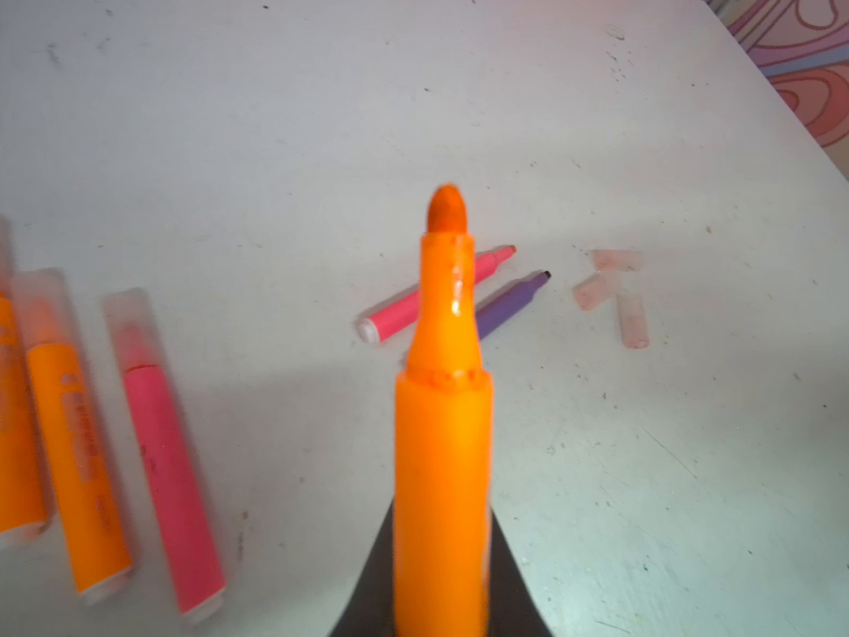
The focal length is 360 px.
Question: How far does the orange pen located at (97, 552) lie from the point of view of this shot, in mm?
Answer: About 133 millimetres

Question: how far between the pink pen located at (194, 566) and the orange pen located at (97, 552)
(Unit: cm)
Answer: About 3.3 centimetres

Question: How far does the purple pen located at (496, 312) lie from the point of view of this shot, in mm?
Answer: About 225 millimetres

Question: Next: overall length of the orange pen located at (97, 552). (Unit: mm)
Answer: About 139 millimetres

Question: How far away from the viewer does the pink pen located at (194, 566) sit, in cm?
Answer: About 14.0 centimetres

